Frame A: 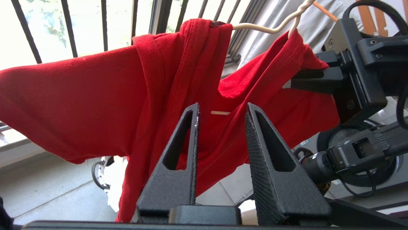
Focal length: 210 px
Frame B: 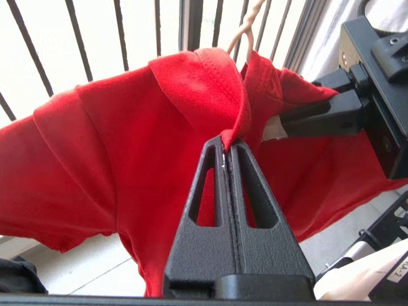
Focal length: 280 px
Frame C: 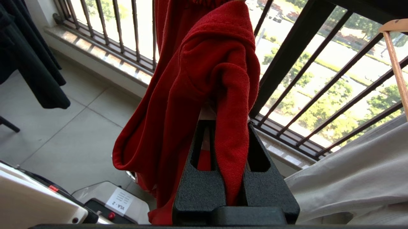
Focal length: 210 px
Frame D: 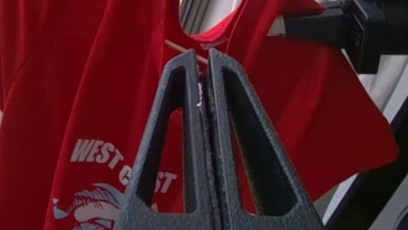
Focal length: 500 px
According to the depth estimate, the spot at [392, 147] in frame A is 497 mm from the camera.
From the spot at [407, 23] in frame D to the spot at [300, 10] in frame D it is 85 mm.
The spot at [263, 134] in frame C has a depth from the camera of 1224 mm.
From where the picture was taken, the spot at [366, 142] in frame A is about 538 mm away.
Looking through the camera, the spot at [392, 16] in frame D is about 410 mm away.
